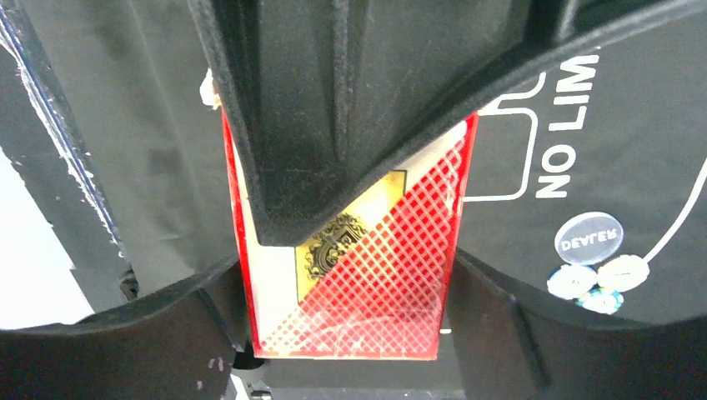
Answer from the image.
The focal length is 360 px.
Compute the depth of the red card box at 367,283 in camera coordinates. Use a full sentence.
The depth of the red card box at 367,283 is 0.114 meters.
How far off is the point at 258,111 from whoever took this picture? Use a full sentence.
The z-distance from the camera to the point at 258,111 is 0.078 meters.
What distance separates the point at 258,111 from the red card box at 367,283? Use a full sentence.
As the crow flies, the point at 258,111 to the red card box at 367,283 is 0.063 meters.
I wonder if the point at 413,145 is further away from the camera than the point at 665,218. Answer yes or no.
No
I want to know how far the point at 181,367 is from the camera. Use a full sentence.
From the lens, the point at 181,367 is about 0.081 meters away.
From the camera, how far is the point at 564,151? Use a full sentence.
The camera sees the point at 564,151 at a depth of 0.258 meters.
What is the distance between the camera and the point at 501,151? Use a full sentence.
The point at 501,151 appears at a camera distance of 0.262 meters.
Please report the distance between the lens and the point at 520,329. Use a full sentence.
In camera coordinates, the point at 520,329 has a depth of 0.077 meters.
